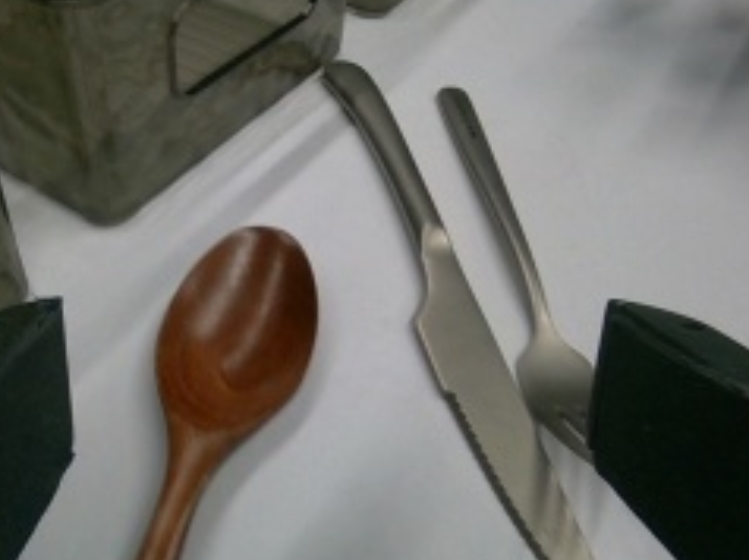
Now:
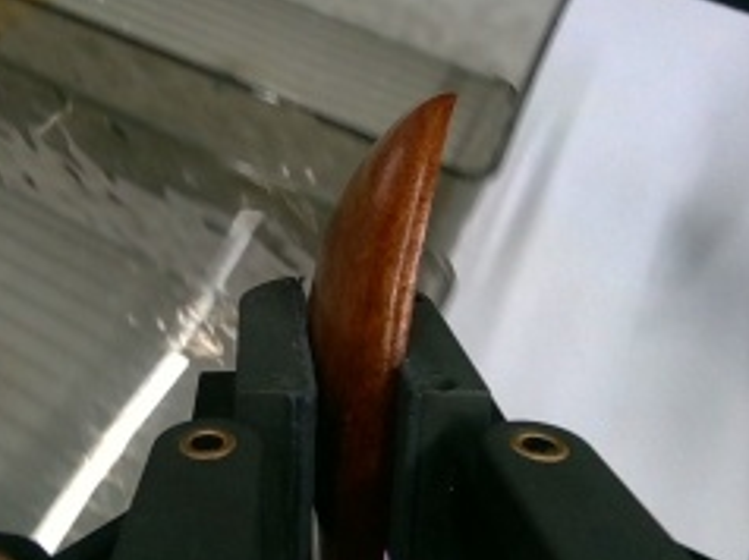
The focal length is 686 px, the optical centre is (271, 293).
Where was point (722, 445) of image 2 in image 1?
[630, 108]
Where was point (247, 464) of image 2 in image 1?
on the gripper
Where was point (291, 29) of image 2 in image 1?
out of view
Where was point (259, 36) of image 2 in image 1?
out of view
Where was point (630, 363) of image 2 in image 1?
[556, 61]
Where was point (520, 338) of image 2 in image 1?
[462, 41]
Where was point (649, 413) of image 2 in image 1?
[567, 86]
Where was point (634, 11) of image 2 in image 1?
out of view
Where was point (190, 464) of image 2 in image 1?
on the gripper
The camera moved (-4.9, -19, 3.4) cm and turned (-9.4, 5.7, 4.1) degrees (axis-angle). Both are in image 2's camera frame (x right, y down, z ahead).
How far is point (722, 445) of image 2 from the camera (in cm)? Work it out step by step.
In image 1: (630, 108)
Lens distortion: small
Corrected for the turn = (630, 108) rotated by (9.4, -5.7, -4.1) degrees = (548, -32)
Parallax in y = -32 - 445 = -477 px
Pixels from centre = -32 - 293 = -325 px
Depth = (focal length · move down - pixels from centre · move ahead) / parallax = (686 · (-19) - (-325) · 3.4) / (-477) = (-13034 - (-1105)) / (-477) = -11929 / (-477) = 25.0 cm
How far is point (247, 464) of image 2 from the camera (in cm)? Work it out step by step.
In image 1: it moves with the camera, so can't triangulate
Estimated depth ≈ 6.8 cm
